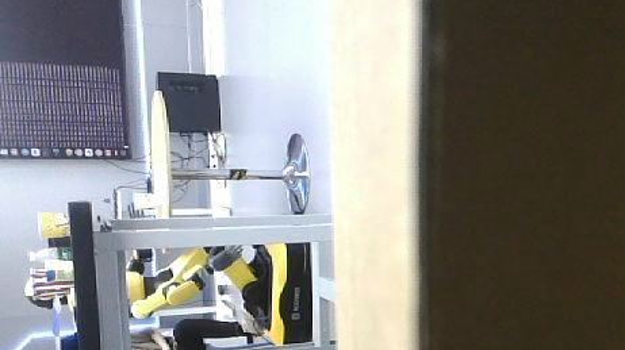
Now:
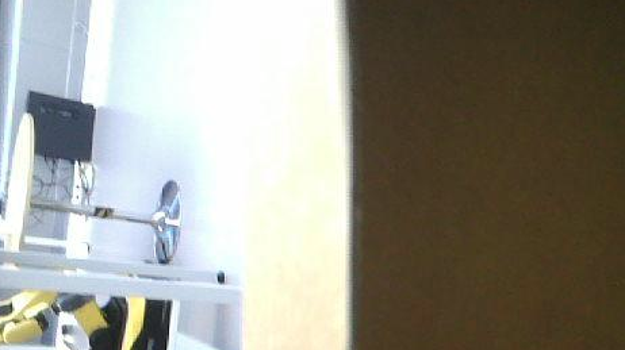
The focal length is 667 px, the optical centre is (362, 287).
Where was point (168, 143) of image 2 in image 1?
[287, 98]
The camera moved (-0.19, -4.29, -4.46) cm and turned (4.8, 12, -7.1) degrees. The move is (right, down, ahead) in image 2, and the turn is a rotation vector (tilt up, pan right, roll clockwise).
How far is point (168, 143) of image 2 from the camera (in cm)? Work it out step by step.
In image 1: (287, 98)
Lens distortion: small
Without the rotation = (287, 98) rotated by (-4.8, -12, 7.1) degrees = (165, 134)
Shift in y = 134 - 143 = -9 px, too small to triangulate
Estimated depth ≈ 335.5 cm
